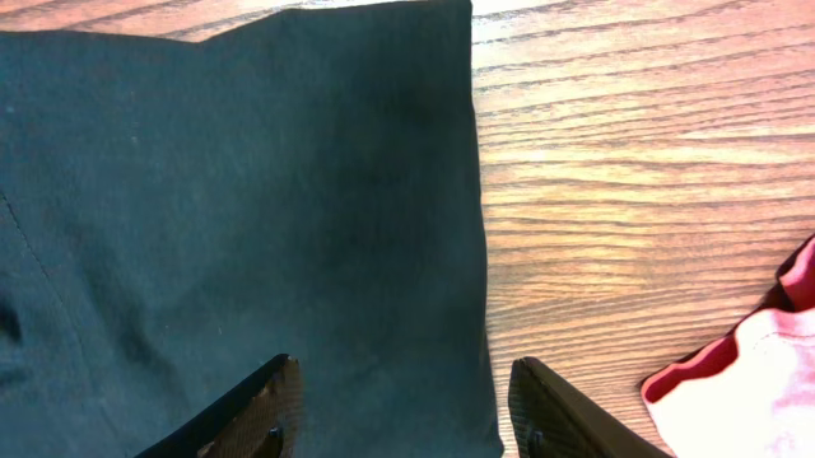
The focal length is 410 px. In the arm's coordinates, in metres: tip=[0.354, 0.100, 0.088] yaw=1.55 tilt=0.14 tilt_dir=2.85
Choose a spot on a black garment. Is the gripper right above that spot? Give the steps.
Black garment: at (242, 210)
Spot straight below the gripper: (396, 245)
Offset right in the picture ≈ -0.067 m
Offset up in the picture ≈ 0.016 m
Picture right, in the arm's axes = (cos(yaw), sin(yaw)) = (cos(1.55), sin(1.55)) = (0.021, 1.000)
Picture up, in the arm's axes = (-sin(yaw), cos(yaw)) = (-1.000, 0.021)
Move = offset right × picture right + offset up × picture up = -0.067 × (0.021, 1.000) + 0.016 × (-1.000, 0.021) = (-0.017, -0.067) m
Goal = tip + move = (0.354, 0.100) + (-0.017, -0.067) = (0.337, 0.033) m
Distance to move = √((-0.017)² + (-0.067)²) = 0.069 m
Lined up (within 0.02 m)? 0.069 ≥ 0.02, so no
